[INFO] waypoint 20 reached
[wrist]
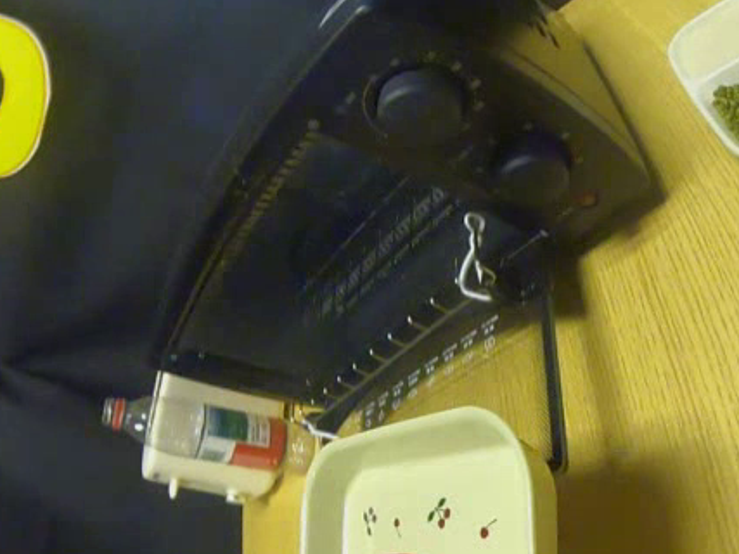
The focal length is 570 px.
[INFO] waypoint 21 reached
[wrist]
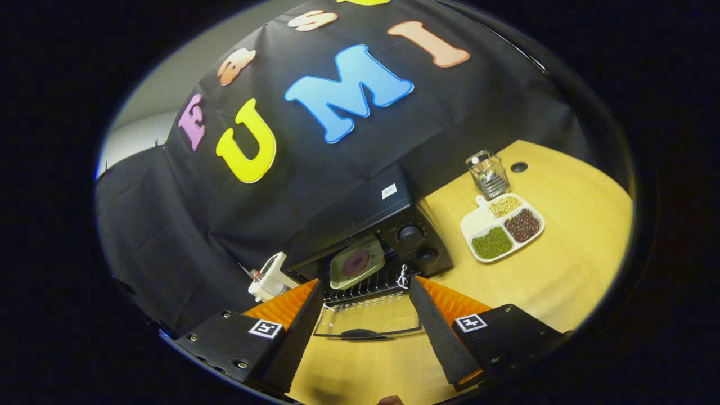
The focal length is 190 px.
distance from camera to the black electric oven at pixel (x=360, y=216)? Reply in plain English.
It's 32.4 centimetres away.
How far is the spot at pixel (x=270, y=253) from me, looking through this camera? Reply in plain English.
78.1 centimetres from the camera.
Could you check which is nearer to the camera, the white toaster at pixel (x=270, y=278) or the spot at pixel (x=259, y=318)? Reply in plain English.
the spot at pixel (x=259, y=318)
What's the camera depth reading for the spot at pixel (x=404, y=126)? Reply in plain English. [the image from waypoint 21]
48.0 centimetres.
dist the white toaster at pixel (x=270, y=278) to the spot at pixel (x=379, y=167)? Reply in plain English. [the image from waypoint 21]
Looks like 52.6 centimetres.
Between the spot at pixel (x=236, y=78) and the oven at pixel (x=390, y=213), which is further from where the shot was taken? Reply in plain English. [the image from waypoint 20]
The spot at pixel (x=236, y=78).
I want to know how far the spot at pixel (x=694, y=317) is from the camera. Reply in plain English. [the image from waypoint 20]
It's about 21.3 centimetres away.
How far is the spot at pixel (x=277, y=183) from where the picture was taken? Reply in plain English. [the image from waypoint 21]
Somewhere near 63.8 centimetres.
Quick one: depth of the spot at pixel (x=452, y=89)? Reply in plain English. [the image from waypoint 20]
20.6 centimetres or so.
